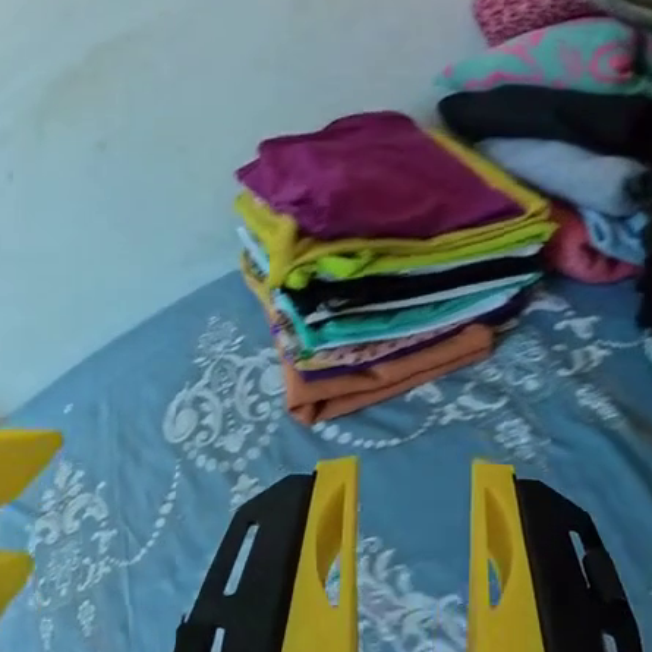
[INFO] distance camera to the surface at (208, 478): 76.7 centimetres
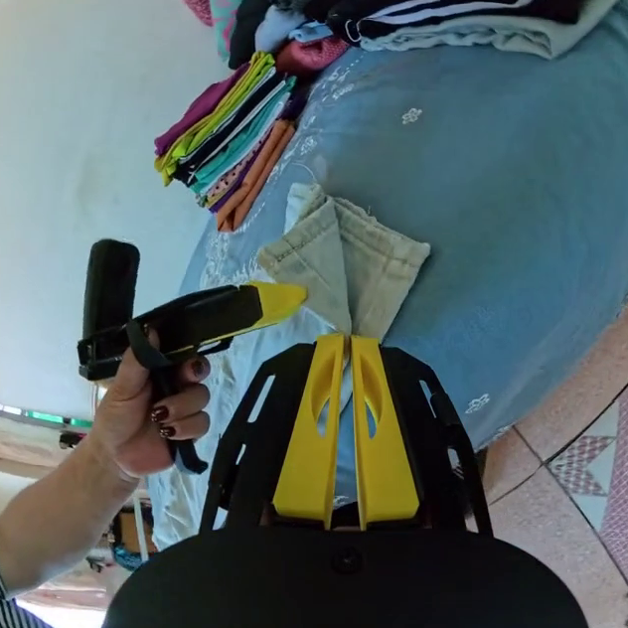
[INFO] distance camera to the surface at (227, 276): 83.9 centimetres
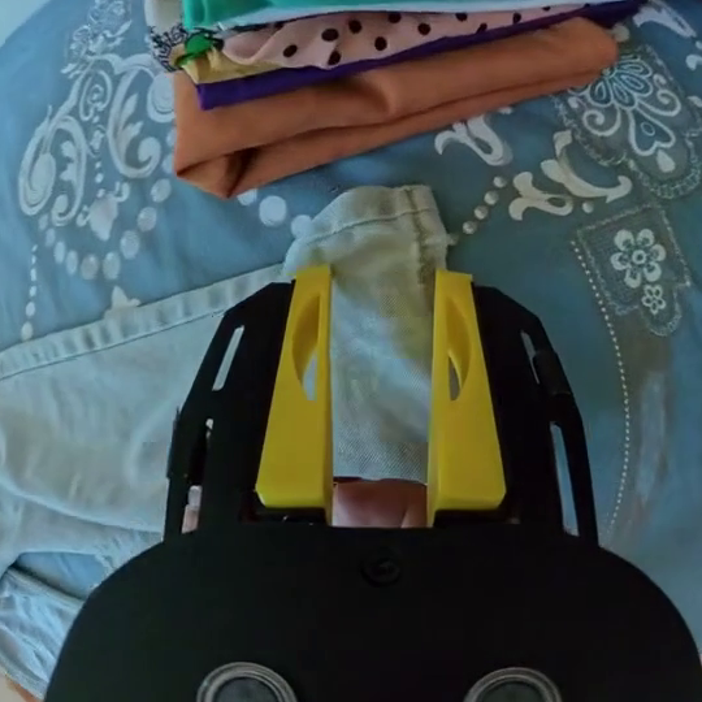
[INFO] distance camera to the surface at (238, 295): 30.9 centimetres
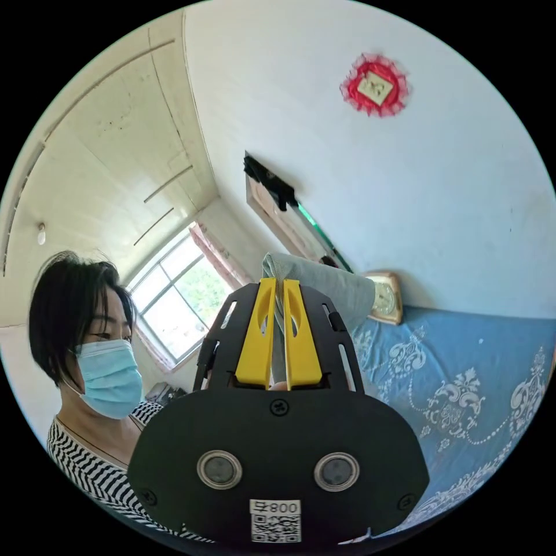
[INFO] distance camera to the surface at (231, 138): 163.3 centimetres
